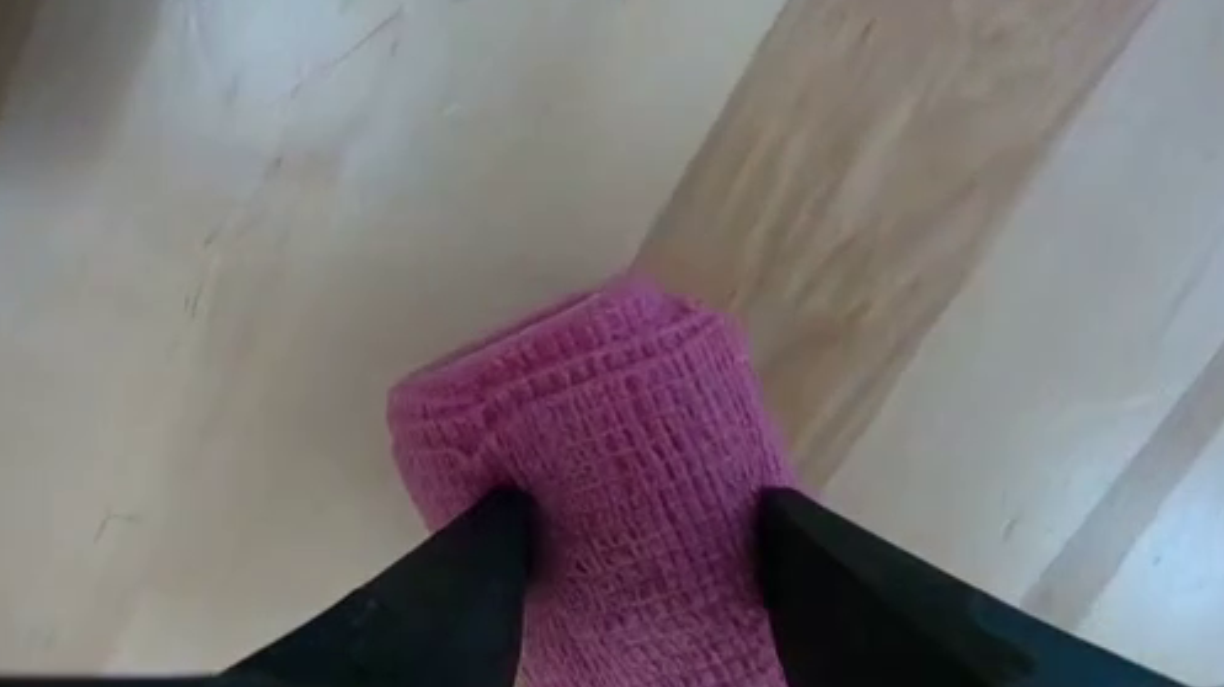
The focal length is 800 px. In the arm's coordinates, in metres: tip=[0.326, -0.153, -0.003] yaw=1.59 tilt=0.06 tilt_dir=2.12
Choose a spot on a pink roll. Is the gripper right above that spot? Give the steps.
Pink roll: at (597, 407)
Where the gripper would land: (646, 528)
Offset right in the picture ≈ -0.007 m
Offset up in the picture ≈ 0.019 m
Picture right, in the arm's axes = (cos(yaw), sin(yaw)) = (cos(1.59), sin(1.59)) = (-0.019, 1.000)
Picture up, in the arm's axes = (-sin(yaw), cos(yaw)) = (-1.000, -0.019)
Move = offset right × picture right + offset up × picture up = -0.007 × (-0.019, 1.000) + 0.019 × (-1.000, -0.019) = (-0.019, -0.007) m
Target = tip + move = (0.326, -0.153) + (-0.019, -0.007) = (0.307, -0.160) m
Distance to move = √((-0.019)² + (-0.007)²) = 0.02025 m
Lined up (within 0.02 m)? 0.02025 ≥ 0.02, so no
